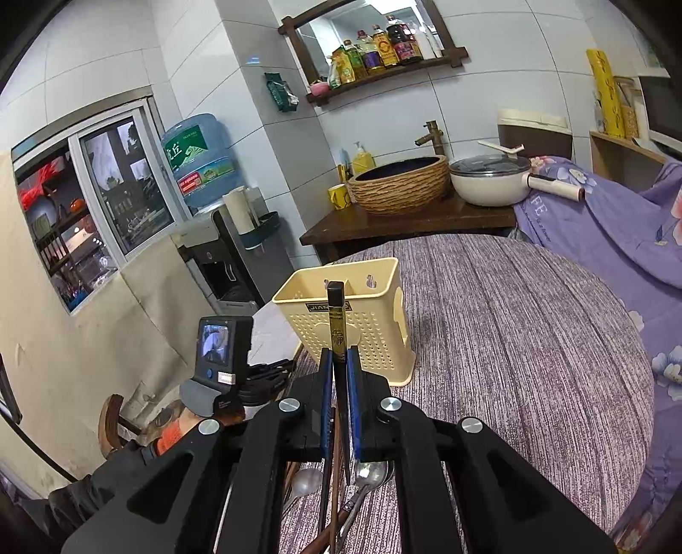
Prompt: How far into the scene is the dark wooden counter at <404, 221>, counting from the camera in millimetres?
Response: ~806 mm

Prompt: Camera-to-purple woven tablecloth at <512, 341> range in millimetres?
Response: ~304 mm

Prompt: Depth to the spot at <316, 176>, please. In millimetres, please.
Response: ~1126 mm

Prompt: The spot at <343, 153> farther than the spot at <481, 244> by in millimetres?
Response: ~641 mm

Prompt: What is the depth value of the spot at <251, 259> in millimetres?
Response: ~1026 mm

Prompt: I'd like to know the distance between the spot at <316, 176> and the dark wooden counter at <404, 221>. In millimetres, please.
Response: ~542 mm

Prompt: Give me the range from the camera to the spot at <319, 131>. In millimetres, please.
Response: ~1141 mm

Prompt: The spot at <125, 293> or the spot at <551, 205>, farther from camera?
Response: the spot at <125, 293>

